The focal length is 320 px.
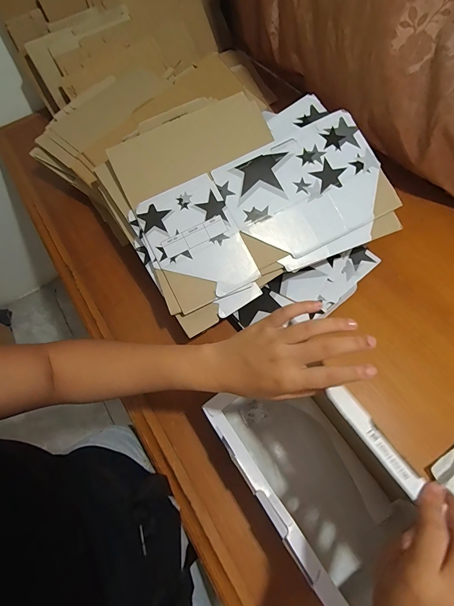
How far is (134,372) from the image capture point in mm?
328

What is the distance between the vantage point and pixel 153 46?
2.414 feet

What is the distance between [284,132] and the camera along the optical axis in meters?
0.539

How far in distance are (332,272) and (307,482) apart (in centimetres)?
33.2

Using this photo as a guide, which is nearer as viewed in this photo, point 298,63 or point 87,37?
point 87,37

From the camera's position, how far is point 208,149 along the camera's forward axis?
621mm

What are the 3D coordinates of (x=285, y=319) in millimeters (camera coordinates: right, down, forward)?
(54, 13, 306)

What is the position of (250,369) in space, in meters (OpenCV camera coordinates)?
(0.021, 0.058, 0.304)

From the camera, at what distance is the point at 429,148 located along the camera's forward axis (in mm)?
573

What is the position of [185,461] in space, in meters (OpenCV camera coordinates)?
(-0.064, 0.233, 0.506)

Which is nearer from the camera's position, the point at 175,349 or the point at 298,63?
the point at 175,349

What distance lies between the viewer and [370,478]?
438mm

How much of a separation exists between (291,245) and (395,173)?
368 mm

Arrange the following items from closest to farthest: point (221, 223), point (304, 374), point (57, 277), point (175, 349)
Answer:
point (304, 374) < point (175, 349) < point (221, 223) < point (57, 277)

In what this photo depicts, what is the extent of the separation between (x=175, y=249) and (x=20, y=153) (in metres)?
0.745

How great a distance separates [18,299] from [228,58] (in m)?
1.243

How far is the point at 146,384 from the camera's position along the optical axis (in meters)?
0.330

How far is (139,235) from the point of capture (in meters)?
0.517

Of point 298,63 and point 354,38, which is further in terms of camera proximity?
point 298,63

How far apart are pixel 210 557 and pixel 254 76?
1030 mm

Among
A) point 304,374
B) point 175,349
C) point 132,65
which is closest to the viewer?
point 304,374

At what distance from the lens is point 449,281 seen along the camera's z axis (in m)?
0.613

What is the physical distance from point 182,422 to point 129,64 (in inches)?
32.67
